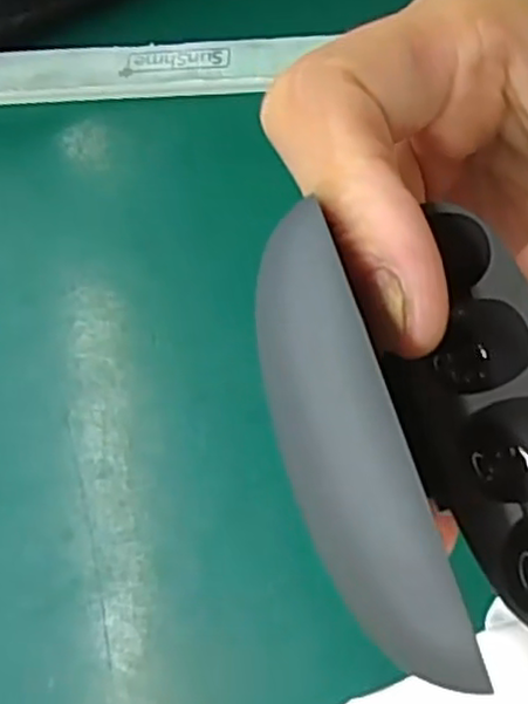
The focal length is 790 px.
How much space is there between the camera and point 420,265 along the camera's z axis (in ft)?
0.356

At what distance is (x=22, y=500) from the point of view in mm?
230

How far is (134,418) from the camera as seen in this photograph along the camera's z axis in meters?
0.235

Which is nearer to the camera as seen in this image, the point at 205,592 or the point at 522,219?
the point at 522,219

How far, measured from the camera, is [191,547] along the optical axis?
0.712 feet

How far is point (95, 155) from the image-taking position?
0.274 metres

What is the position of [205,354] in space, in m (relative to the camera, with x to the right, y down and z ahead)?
(-0.017, 0.000, 0.242)

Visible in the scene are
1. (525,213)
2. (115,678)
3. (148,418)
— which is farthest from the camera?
(148,418)

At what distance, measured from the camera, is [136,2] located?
30.4 cm

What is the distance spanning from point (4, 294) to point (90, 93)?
0.081 m

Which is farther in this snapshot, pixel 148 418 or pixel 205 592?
pixel 148 418

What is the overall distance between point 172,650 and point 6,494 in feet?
0.212

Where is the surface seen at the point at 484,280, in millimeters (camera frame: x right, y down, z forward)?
(34, -11, 119)

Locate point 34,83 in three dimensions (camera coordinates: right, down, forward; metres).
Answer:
(-0.082, -0.098, 0.284)

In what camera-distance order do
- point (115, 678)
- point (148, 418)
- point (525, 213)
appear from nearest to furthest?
point (525, 213)
point (115, 678)
point (148, 418)

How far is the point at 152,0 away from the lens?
306 mm

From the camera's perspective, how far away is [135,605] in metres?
0.214

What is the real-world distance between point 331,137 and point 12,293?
16.7 cm

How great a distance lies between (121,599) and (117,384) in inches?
2.39

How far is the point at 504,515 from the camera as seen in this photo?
0.108 m

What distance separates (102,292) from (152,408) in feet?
0.141

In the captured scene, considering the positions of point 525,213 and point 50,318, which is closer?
point 525,213
